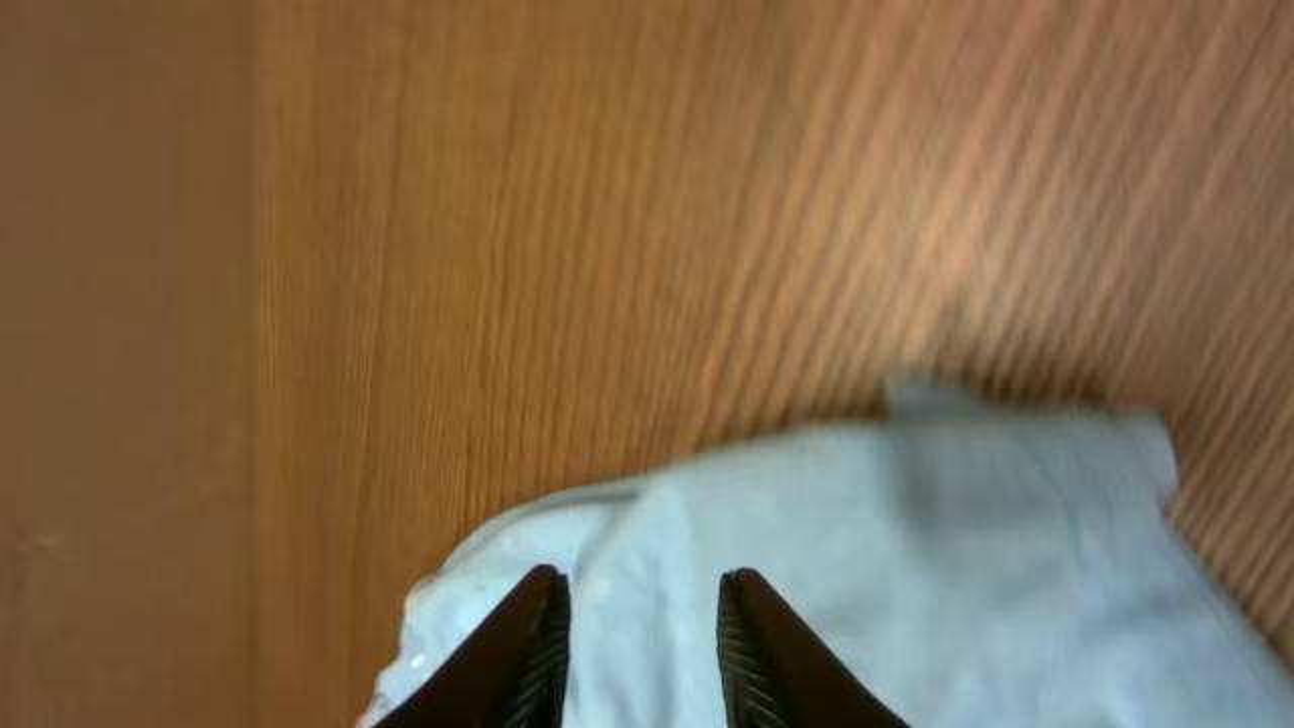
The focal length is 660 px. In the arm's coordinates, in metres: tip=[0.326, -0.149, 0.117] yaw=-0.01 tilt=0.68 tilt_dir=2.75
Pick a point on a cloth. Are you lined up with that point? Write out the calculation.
Cloth: at (955, 532)
Where the gripper would land if it went straight down: (898, 417)
Gap right in the image ≈ 0.019 m
Gap up in the image ≈ -0.031 m
Image right, in the arm's axes = (cos(yaw), sin(yaw)) = (cos(-0.01), sin(-0.01)) = (1.000, -0.010)
Image up, in the arm's axes = (-sin(yaw), cos(yaw)) = (0.010, 1.000)
Move = gap right · image right + gap up · image up = 0.019 · (1.000, -0.010) + (-0.031) · (0.010, 1.000) = (0.019, -0.031) m
Target = tip + move = (0.326, -0.149) + (0.019, -0.031) = (0.345, -0.180) m
Length of the move = √(0.019² + (-0.031)²) = 0.036 m
Lined up (within 0.02 m)? 0.036 ≥ 0.02, so no
